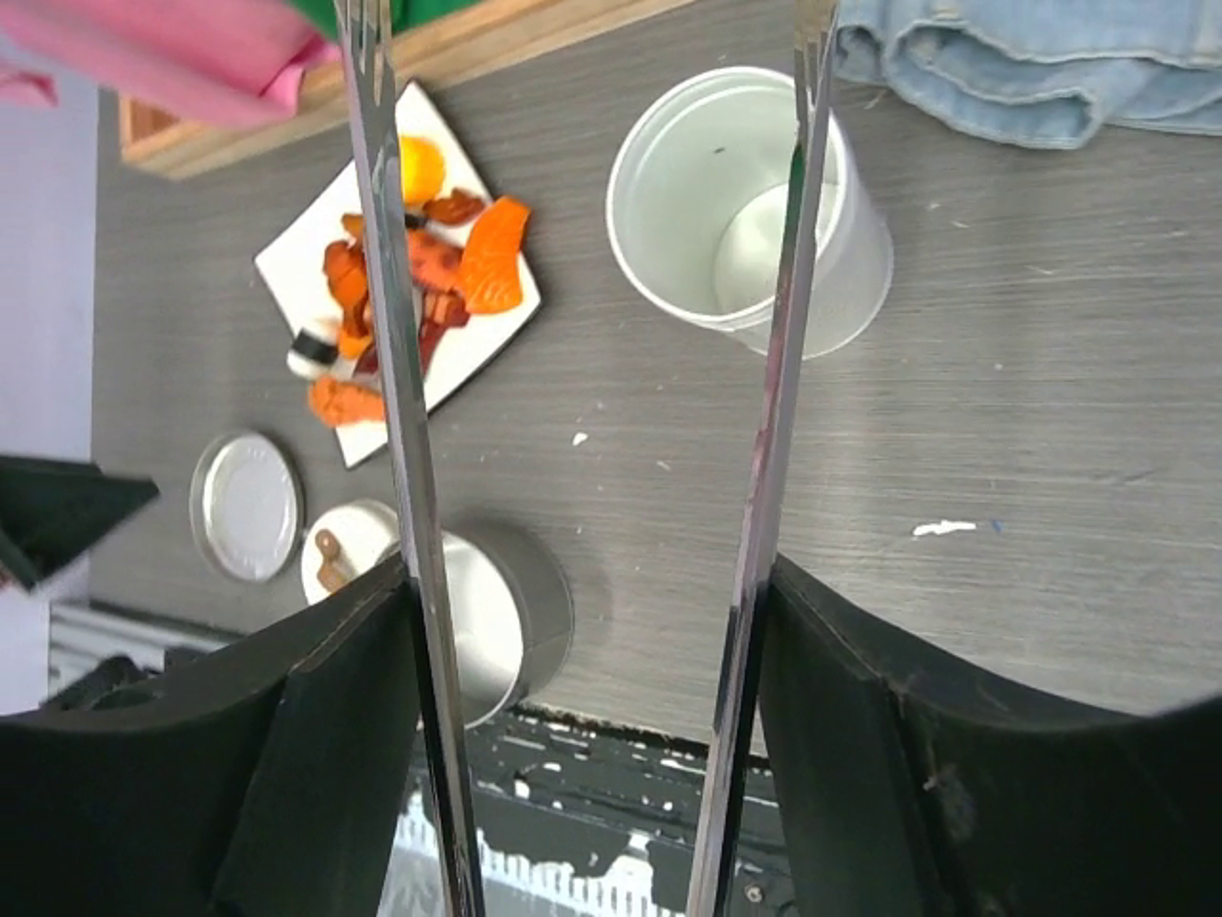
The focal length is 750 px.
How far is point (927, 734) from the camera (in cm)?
6.7
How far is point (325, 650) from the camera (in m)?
0.090
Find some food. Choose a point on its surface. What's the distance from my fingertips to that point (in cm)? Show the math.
Where the fingertips would meet: at (589, 557), depth ≈ 14.9 cm
Food: at (489, 285), depth ≈ 51.7 cm
Ahead = object depth - fingertip depth = 51.7 - 14.9 = 36.8 cm
Right of the fingertips ≈ -7.4 cm
Down from the fingertips ≈ -14.3 cm
Total distance = sqrt(ahead^2 + right^2 + down^2) = sqrt(36.8^2 + (-7.4)^2 + (-14.3)^2) = 40.2 cm
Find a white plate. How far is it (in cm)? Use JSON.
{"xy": [291, 262], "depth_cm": 61.8}
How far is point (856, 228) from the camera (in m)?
0.322
